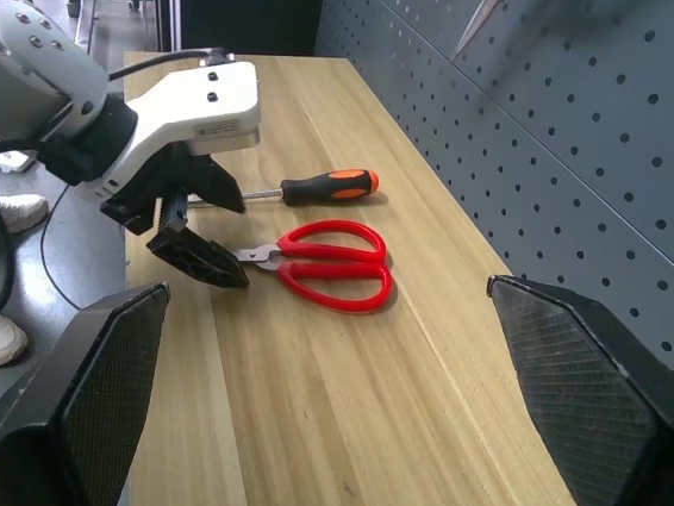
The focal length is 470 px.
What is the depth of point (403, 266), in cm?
35.5
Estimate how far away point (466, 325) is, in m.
0.317
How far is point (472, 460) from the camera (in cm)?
25.0
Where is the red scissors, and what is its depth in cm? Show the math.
Position in the image: (360, 264)
Edge pixels: (259, 265), (386, 265)
Apparent size = 386 − 259 = 127 px
Actual size ≈ 9.3 cm
Distance = focal length × actual size / apparent size = 470 × 9.3 / 127 = 34.4 cm
